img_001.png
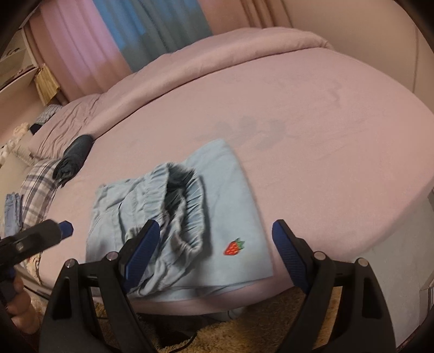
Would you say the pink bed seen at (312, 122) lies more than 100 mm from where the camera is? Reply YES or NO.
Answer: YES
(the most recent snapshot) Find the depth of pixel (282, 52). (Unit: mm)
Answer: 495 mm
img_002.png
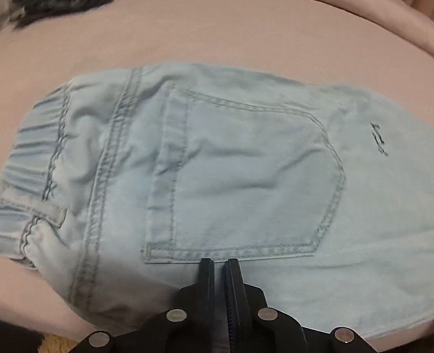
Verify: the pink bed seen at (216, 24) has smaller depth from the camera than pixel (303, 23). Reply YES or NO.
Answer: YES
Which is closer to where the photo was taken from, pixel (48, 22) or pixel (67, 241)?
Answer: pixel (67, 241)
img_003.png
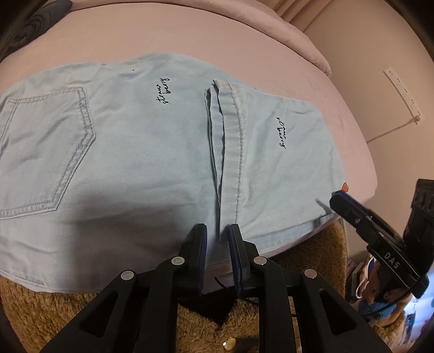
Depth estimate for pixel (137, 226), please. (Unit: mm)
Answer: 89 mm
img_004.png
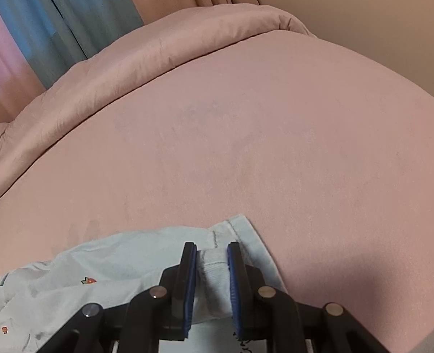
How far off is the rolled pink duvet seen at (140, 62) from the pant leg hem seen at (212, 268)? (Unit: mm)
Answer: 557 mm
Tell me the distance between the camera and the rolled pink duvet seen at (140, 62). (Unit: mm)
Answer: 502 mm
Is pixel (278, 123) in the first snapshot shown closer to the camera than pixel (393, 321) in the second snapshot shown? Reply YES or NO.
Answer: NO
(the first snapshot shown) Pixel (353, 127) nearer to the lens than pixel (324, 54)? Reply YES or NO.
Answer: YES
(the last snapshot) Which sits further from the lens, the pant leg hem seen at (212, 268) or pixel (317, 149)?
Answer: pixel (317, 149)
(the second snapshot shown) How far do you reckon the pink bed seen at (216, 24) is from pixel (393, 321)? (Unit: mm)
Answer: 350 mm
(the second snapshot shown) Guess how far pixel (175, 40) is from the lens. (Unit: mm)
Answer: 249 mm
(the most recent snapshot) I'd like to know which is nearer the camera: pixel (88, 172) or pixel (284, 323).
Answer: pixel (284, 323)
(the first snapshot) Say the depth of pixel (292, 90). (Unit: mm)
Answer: 300 mm
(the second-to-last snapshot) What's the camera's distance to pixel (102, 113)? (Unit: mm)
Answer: 88 mm
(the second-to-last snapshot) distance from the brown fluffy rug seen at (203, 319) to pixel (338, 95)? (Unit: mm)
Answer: 886 mm
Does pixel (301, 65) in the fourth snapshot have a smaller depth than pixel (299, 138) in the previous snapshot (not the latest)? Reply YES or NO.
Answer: NO
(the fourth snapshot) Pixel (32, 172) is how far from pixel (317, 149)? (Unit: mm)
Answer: 725 mm
